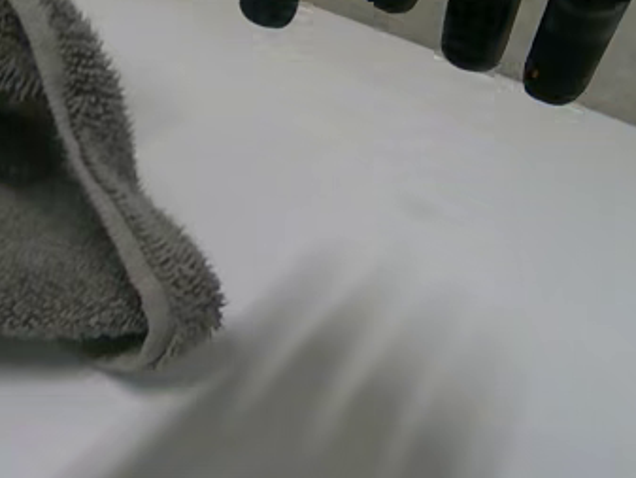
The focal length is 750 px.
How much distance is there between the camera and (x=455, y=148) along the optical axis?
0.534 meters

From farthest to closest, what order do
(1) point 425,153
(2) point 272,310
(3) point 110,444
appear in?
(1) point 425,153 > (2) point 272,310 > (3) point 110,444

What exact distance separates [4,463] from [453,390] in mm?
206

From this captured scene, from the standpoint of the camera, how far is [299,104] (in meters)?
0.527

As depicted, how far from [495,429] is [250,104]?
0.896 feet

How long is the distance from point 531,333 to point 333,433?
5.45 inches

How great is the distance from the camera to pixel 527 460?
339 mm

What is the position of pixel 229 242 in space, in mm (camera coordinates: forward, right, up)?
(402, -48, -2)

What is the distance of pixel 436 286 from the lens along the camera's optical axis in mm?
416

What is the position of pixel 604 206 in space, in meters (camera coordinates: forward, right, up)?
(0.523, 0.192, 0.021)

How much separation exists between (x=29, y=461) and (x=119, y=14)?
416 mm

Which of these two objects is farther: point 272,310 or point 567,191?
point 567,191

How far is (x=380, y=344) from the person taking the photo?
0.374 meters

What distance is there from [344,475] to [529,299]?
171 millimetres

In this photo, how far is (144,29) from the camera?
1.886 ft

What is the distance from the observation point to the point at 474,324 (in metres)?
0.401

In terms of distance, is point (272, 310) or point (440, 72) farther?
point (440, 72)

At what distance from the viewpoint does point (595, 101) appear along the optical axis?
0.657 m

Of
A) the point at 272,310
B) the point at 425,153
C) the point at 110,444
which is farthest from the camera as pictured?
the point at 425,153

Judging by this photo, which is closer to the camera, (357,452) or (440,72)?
(357,452)

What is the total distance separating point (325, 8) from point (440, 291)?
40.0 centimetres

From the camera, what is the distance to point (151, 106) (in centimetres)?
48.4

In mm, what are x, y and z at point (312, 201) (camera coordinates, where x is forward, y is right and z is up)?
(444, -4, 22)
